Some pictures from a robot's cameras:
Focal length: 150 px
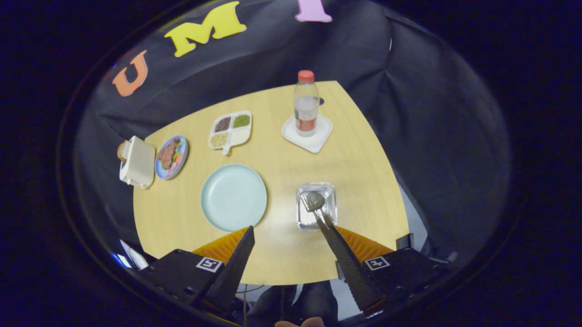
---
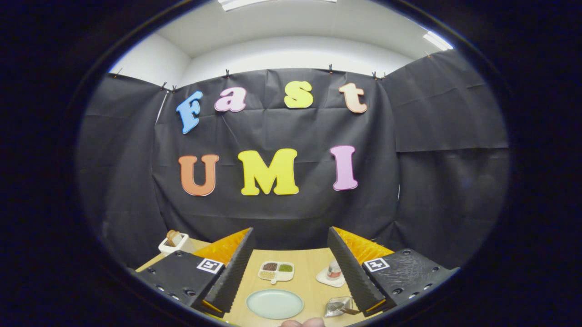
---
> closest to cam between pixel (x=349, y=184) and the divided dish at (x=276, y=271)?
The divided dish at (x=276, y=271)
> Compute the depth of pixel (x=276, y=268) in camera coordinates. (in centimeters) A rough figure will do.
Around 52 centimeters
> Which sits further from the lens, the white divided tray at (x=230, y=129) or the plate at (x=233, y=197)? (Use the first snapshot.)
The white divided tray
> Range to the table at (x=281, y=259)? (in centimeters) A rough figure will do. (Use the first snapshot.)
Around 28 centimeters
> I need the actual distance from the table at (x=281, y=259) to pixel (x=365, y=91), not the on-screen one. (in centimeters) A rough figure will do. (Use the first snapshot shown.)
Around 99 centimeters
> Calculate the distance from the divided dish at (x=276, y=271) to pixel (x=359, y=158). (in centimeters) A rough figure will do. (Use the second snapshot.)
Around 91 centimeters
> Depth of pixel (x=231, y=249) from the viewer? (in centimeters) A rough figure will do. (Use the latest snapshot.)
Around 9 centimeters
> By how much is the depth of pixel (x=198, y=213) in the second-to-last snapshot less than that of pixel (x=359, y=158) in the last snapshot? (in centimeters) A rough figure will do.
58 centimeters
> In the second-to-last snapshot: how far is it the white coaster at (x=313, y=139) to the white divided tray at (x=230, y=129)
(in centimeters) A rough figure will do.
Around 29 centimeters
